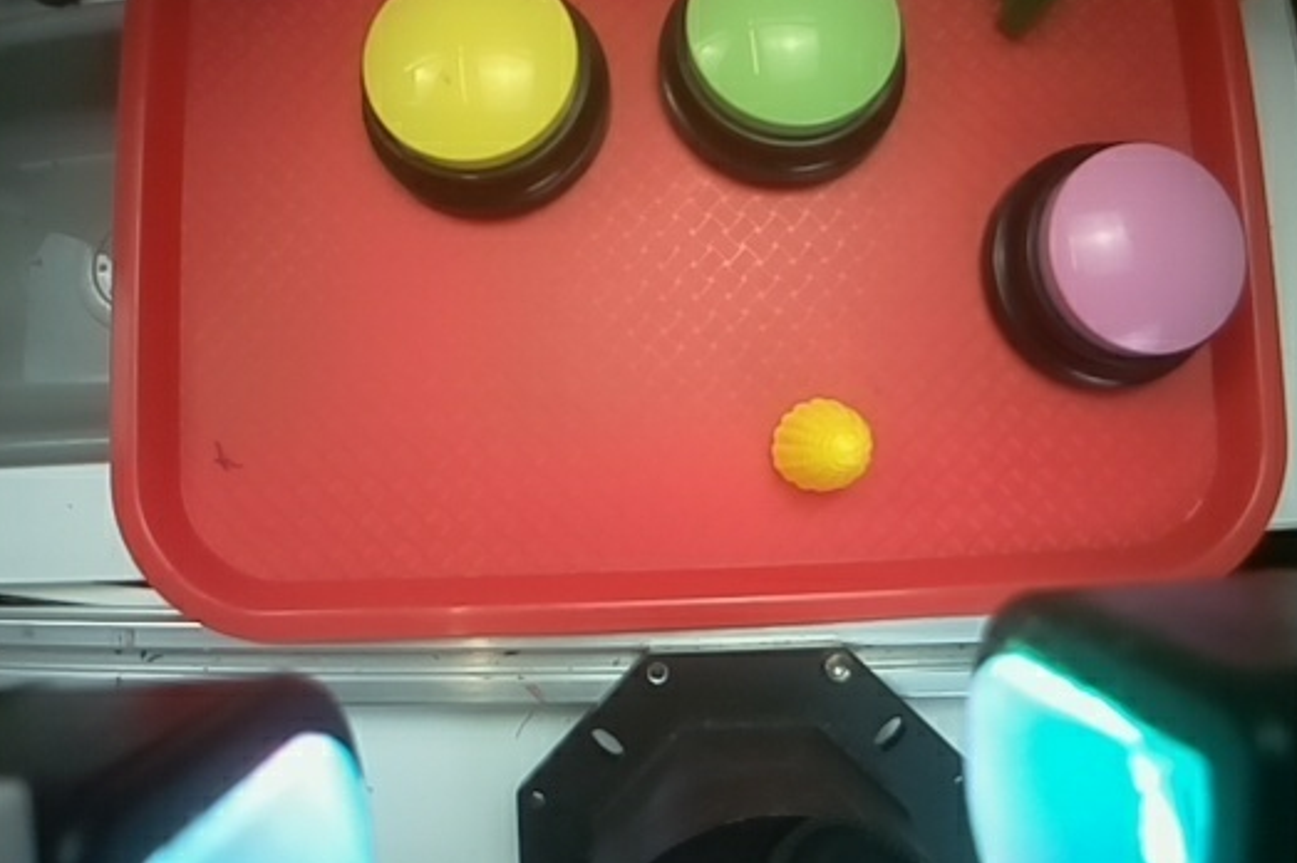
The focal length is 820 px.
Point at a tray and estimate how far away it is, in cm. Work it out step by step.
Pixel: (402, 420)
Edge pixels: (118, 236), (1263, 217)
Span in the image = √((1263 − 118)² + (236 − 217)²) = 1145 px
Physical span ≈ 41.5 cm
Depth = focal length × physical span / span in the image = 820 × 41.5 / 1145 = 29.7 cm
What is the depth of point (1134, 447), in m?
0.296
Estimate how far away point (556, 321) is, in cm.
29.4
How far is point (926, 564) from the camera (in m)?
0.291
